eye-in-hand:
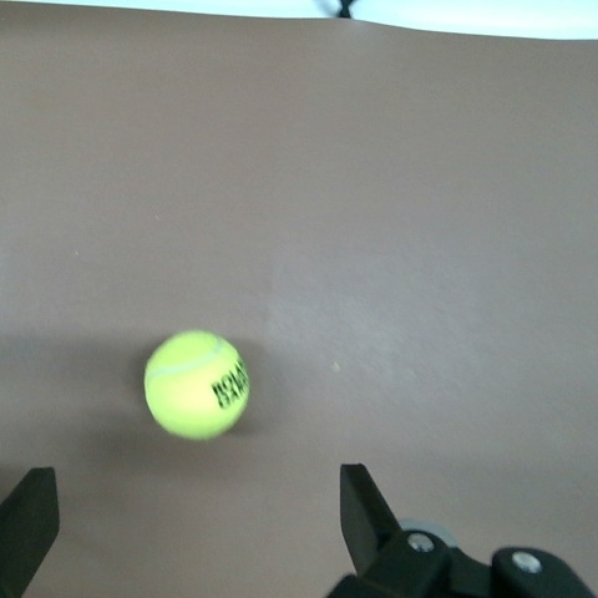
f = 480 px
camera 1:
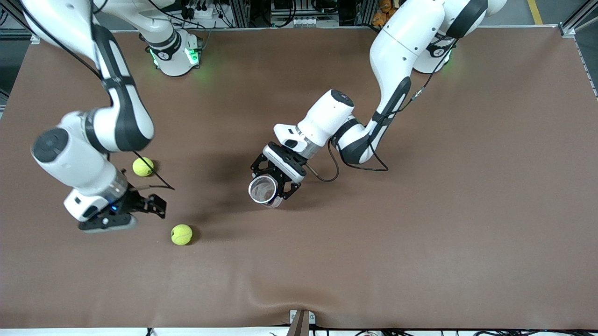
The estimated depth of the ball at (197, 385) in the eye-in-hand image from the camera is 11 inches.
